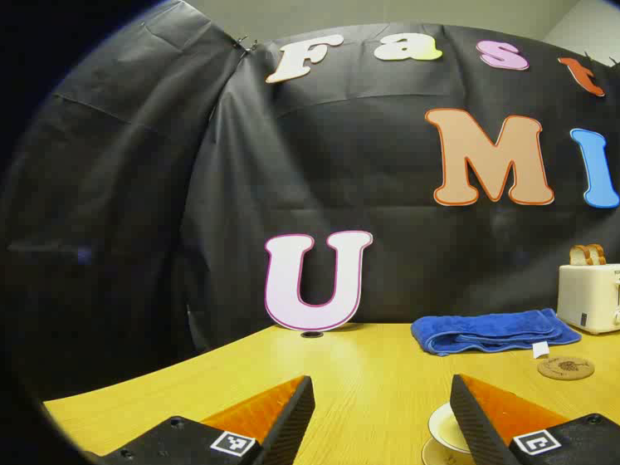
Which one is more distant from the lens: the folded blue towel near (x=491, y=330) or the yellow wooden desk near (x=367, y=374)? The folded blue towel
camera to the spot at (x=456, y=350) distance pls 35.5 cm
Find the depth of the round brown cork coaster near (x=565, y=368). 18.2 cm
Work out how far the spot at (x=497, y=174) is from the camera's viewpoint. 53.3 cm
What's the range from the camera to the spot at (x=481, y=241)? 54.9 cm
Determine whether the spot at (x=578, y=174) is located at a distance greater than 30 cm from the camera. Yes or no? Yes
